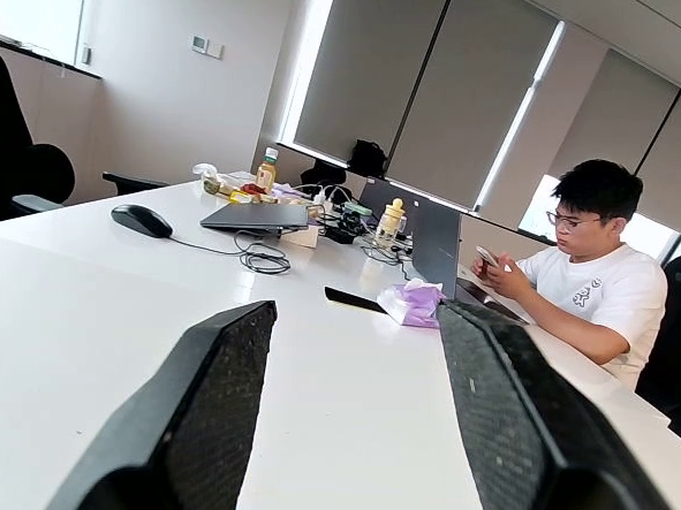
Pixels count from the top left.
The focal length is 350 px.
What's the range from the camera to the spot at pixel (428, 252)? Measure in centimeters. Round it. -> 101 cm
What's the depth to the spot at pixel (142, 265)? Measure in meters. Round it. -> 0.50 m
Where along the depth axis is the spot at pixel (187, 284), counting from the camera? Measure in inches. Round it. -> 19 in
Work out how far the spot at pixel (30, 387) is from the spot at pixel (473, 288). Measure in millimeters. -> 1052 mm
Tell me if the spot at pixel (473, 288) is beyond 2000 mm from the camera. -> no
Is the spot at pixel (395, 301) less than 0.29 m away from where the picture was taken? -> no
